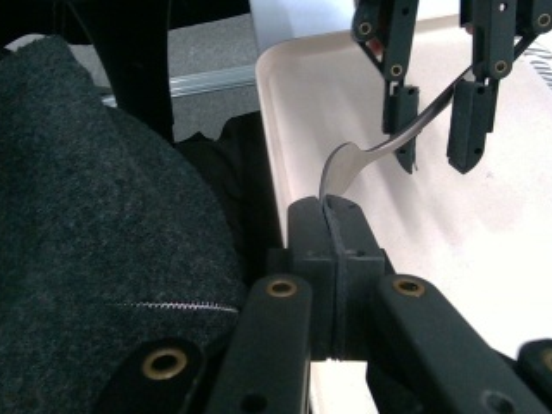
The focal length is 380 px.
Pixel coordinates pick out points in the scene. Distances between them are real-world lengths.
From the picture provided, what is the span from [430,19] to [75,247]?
308 millimetres

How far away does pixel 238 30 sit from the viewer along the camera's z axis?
1408mm

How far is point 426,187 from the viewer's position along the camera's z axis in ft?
0.749

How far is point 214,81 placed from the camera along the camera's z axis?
1276mm

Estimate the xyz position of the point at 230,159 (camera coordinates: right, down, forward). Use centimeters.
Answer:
(-4.1, -4.3, 33.9)

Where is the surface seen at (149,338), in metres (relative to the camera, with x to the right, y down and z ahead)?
(-0.056, 0.059, 0.168)

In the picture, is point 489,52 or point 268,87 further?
point 268,87

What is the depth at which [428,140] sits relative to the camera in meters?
0.248

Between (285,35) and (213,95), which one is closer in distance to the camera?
(285,35)

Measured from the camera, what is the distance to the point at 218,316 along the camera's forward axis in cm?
18.5

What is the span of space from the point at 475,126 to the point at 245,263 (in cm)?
15.3

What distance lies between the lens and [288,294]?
0.236 ft

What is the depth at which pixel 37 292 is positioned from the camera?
163 millimetres

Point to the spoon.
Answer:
(352, 156)

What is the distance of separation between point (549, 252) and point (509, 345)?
0.196 ft

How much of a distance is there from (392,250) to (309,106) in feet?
0.413

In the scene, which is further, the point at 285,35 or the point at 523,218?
the point at 285,35

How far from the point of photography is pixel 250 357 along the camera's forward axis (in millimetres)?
56
